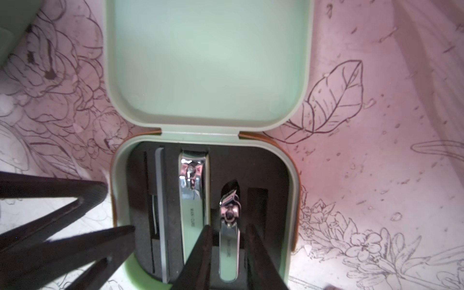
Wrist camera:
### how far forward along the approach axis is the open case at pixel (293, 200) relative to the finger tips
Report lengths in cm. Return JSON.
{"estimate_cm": 0.7}

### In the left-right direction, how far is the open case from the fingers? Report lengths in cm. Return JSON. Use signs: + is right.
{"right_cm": 3.6}

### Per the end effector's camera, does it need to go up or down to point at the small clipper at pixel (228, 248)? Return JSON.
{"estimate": "down"}

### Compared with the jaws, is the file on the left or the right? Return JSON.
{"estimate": "left"}

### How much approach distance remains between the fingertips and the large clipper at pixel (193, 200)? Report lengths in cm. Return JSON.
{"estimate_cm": 1.1}

